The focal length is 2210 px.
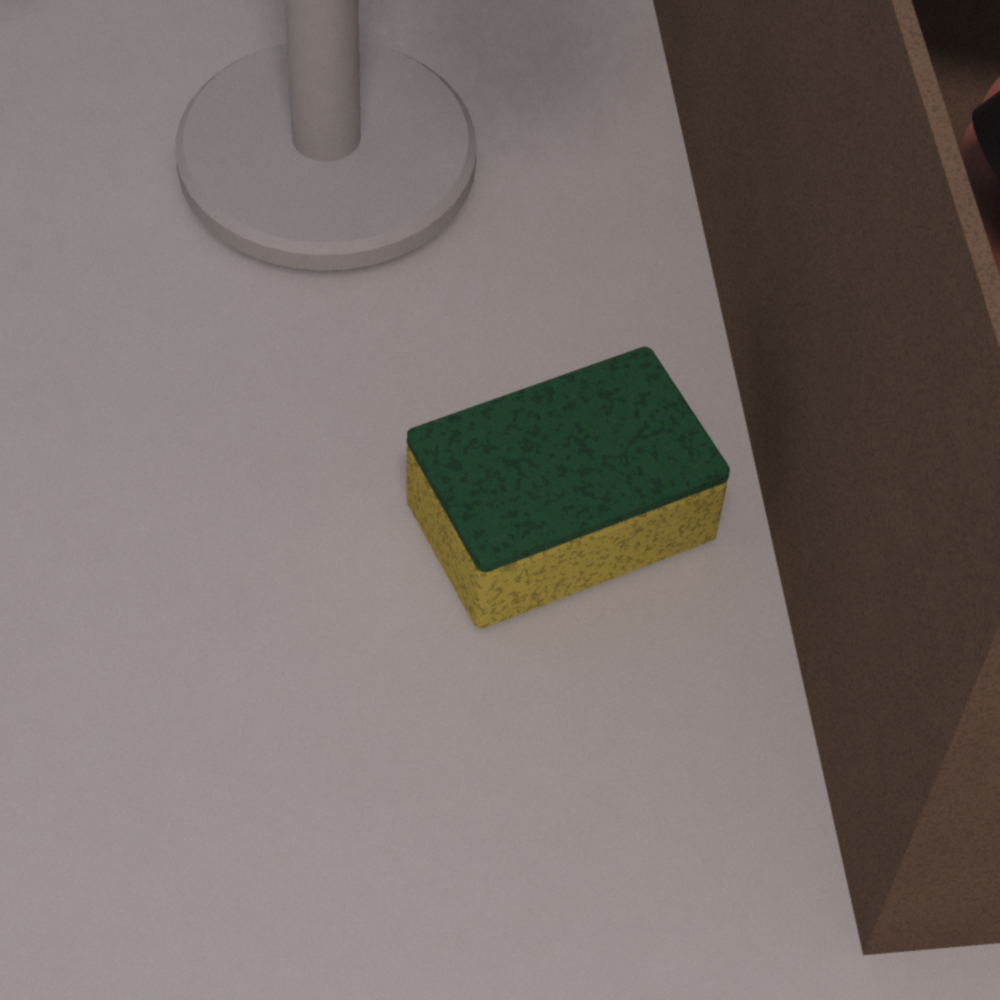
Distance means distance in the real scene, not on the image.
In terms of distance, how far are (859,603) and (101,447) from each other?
261 millimetres

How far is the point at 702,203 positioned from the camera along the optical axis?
786 millimetres

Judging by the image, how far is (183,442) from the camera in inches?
28.48

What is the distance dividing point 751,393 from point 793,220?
0.088m

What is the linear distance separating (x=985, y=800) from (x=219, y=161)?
37.0 cm

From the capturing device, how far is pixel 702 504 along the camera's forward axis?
685 millimetres

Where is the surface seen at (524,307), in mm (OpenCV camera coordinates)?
(8, -67, 763)

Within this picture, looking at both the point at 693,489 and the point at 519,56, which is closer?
the point at 693,489

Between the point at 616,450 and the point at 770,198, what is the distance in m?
0.091

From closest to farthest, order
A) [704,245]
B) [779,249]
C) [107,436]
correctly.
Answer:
[779,249]
[107,436]
[704,245]

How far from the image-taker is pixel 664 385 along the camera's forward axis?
0.696 meters

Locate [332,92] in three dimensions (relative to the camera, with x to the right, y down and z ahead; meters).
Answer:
(-0.057, -0.139, 0.754)

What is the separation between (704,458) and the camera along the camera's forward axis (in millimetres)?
680

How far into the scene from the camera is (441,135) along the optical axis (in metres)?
0.790

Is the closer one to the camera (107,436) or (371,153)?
(107,436)

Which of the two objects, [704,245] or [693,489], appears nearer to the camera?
[693,489]

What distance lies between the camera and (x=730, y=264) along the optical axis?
74.5 cm

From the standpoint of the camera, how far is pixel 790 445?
0.674 meters

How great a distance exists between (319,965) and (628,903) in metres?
0.090

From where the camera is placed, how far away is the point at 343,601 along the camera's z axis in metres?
0.690

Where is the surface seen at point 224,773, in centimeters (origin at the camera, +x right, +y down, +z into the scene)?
(-8.1, 8.1, 65.3)

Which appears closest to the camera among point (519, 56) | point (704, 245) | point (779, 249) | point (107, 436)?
point (779, 249)

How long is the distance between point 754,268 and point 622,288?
7.3 cm
